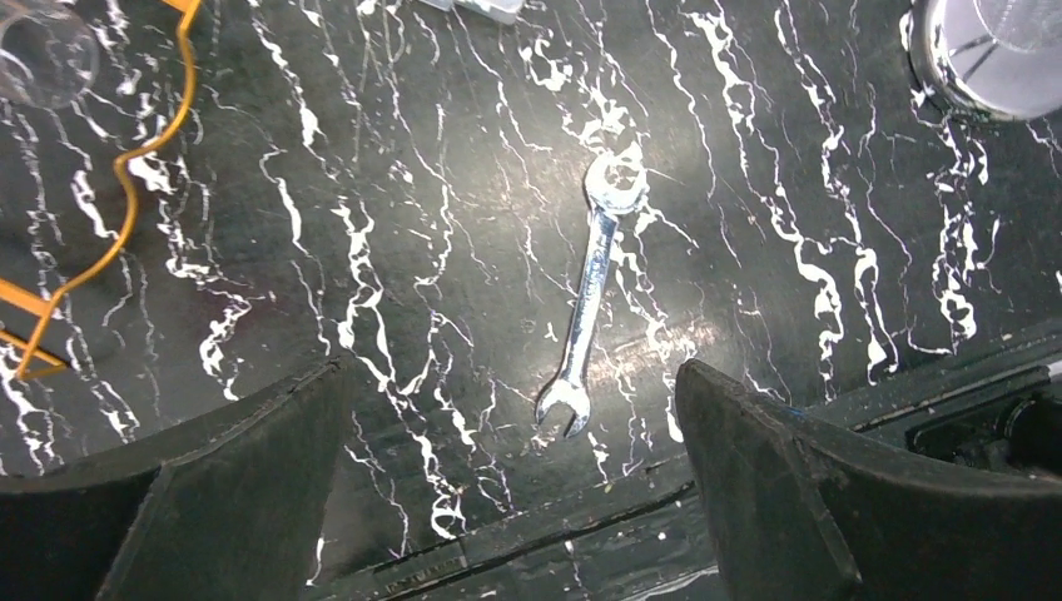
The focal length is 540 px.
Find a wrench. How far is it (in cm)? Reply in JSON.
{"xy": [614, 200], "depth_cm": 41.6}
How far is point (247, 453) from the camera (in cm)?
9.3
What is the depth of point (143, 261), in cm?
41.2
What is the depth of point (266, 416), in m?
0.101
